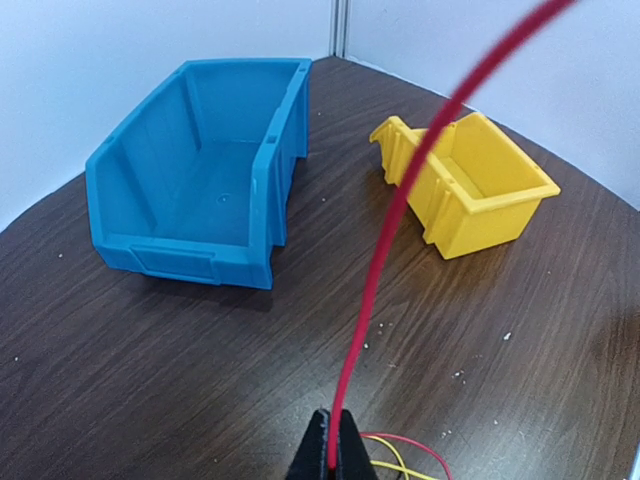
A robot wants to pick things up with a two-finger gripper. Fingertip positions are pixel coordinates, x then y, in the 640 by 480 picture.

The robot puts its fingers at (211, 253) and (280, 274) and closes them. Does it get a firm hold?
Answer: No

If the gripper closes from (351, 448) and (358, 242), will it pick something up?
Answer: Yes

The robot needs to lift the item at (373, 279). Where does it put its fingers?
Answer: [[309, 334], [398, 360]]

